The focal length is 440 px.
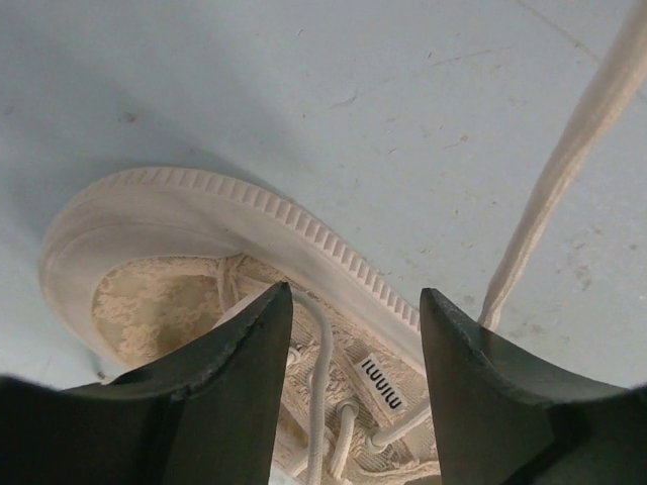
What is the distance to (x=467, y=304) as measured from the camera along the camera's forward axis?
21.7 centimetres

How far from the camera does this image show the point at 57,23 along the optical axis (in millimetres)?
186

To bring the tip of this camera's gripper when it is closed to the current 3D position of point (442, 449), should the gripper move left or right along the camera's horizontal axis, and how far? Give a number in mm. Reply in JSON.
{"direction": "right", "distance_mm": 20}

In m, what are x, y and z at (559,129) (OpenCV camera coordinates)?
(0.102, -0.049, 0.180)

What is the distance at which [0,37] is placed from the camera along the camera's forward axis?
191mm

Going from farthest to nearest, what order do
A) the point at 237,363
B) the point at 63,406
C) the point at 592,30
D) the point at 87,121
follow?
the point at 87,121
the point at 592,30
the point at 237,363
the point at 63,406

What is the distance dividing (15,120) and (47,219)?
0.154 feet

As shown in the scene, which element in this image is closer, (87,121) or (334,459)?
(334,459)

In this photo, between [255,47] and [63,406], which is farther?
[255,47]

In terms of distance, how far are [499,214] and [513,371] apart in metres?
0.136

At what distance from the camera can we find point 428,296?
12.9cm

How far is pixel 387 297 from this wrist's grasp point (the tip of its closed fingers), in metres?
0.069

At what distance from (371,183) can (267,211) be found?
0.049 m

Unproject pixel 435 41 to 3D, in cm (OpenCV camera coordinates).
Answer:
(4.5, -8.1, 17.2)

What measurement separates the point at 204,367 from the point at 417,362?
0.392 feet

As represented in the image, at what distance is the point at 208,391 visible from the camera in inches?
2.75

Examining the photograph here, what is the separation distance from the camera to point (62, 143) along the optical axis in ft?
0.676

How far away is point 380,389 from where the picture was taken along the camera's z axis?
0.558 ft

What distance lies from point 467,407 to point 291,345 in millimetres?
97

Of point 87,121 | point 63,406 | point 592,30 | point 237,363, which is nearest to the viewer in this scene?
point 63,406

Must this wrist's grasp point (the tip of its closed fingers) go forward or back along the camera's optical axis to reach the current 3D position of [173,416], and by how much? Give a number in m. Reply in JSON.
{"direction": "back", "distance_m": 0.092}

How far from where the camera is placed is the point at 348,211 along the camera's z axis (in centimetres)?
20.4

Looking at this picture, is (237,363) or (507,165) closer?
(237,363)

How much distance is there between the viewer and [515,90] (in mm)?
176

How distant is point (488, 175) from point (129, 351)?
0.172 m

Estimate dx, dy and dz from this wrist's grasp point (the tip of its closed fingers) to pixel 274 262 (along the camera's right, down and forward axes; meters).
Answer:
(-0.028, -0.010, 0.021)

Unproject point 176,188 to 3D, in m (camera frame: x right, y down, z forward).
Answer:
(-0.057, -0.021, 0.176)
